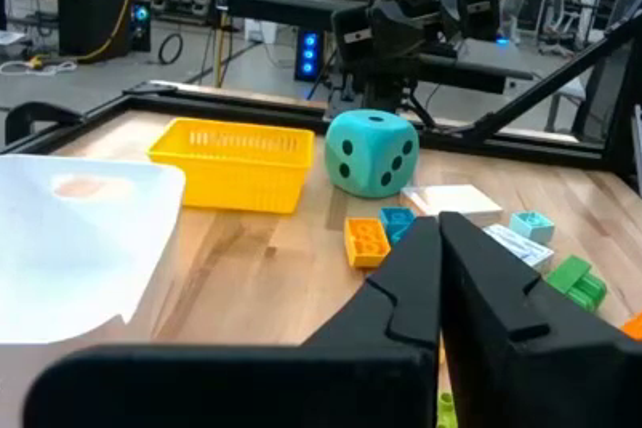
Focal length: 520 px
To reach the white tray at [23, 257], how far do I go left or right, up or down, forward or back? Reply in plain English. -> For the tool tip to get to the white tray, move it 10.8 inches left, 5.8 inches down and 8.9 inches forward.
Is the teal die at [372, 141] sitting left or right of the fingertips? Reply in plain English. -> Horizontally, the teal die at [372, 141] is offset from the gripper to the left.
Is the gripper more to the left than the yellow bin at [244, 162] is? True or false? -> false
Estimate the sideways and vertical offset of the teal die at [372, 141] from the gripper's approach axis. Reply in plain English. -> The sideways and vertical offset from the gripper's axis to the teal die at [372, 141] is 1.0 inches left and 5.1 inches down.
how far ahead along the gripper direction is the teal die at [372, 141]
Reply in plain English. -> The forward offset of the teal die at [372, 141] from the gripper's fingertips along the approach axis is 16.6 inches.
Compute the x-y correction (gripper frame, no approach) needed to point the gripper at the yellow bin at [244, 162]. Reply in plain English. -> The in-plane displacement from the gripper axis to the yellow bin at [244, 162] amounts to 5.6 inches left and 4.9 inches down.
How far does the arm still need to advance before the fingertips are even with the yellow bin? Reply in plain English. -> In the gripper's forward direction, the gap from the tips to the yellow bin measures 13.7 inches.
